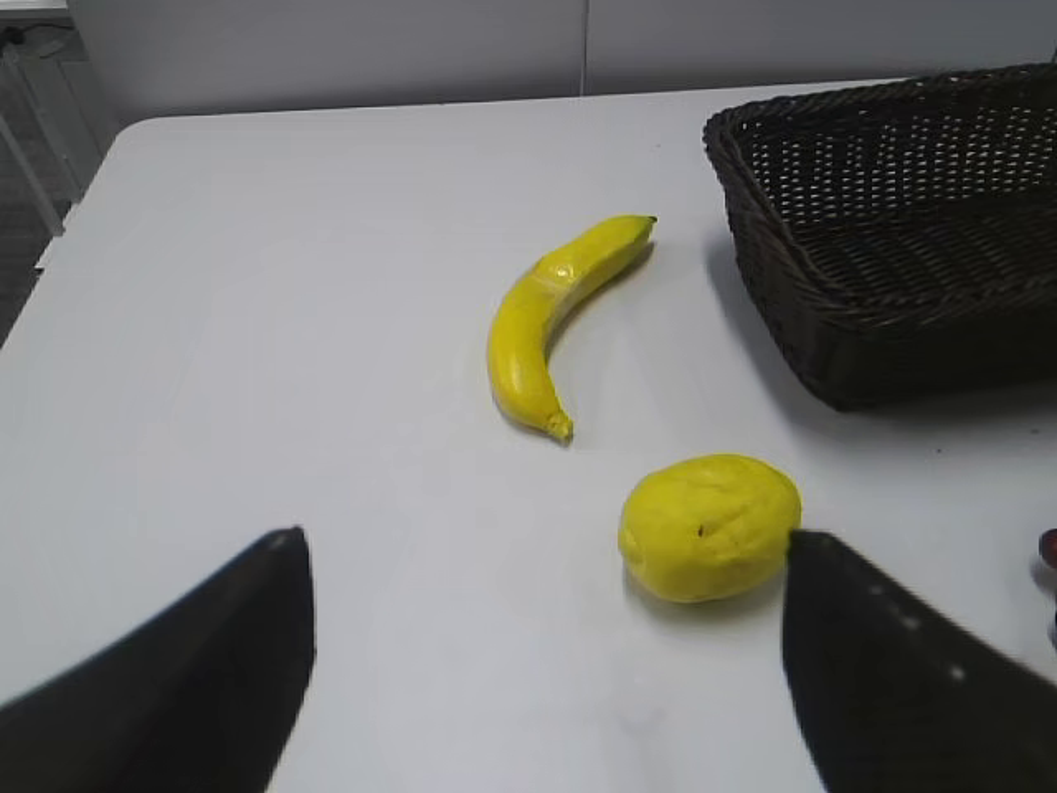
How wide is the lemon, so I know how far to open the claw?
(A) 0.085 m
(B) 0.059 m
Answer:
(A) 0.085 m
Tell me how far into the scene the lemon sits, measured from the camera.
(A) 0.764 m
(B) 0.165 m
(C) 0.077 m
(D) 0.355 m
Answer:
(D) 0.355 m
Could you estimate how far the basket is from the camera?
(A) 0.793 m
(B) 0.549 m
Answer:
(B) 0.549 m
